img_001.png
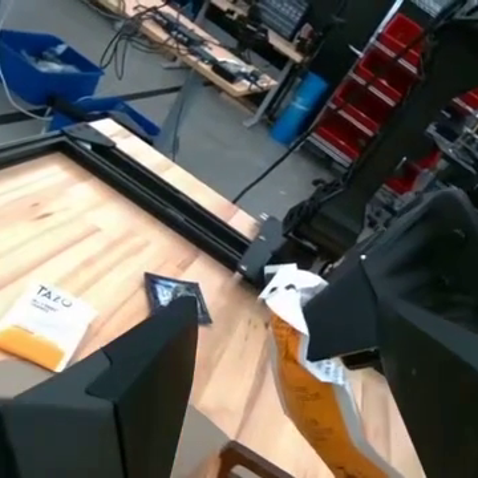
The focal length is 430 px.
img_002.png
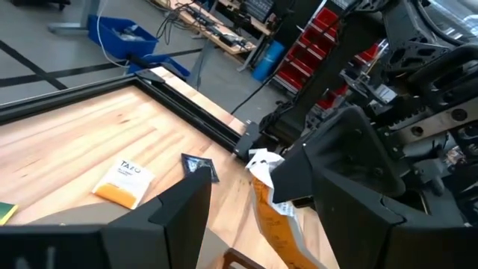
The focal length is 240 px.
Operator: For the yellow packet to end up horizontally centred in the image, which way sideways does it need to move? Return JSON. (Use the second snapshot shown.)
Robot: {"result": "right"}
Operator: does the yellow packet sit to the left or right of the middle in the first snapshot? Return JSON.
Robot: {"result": "left"}
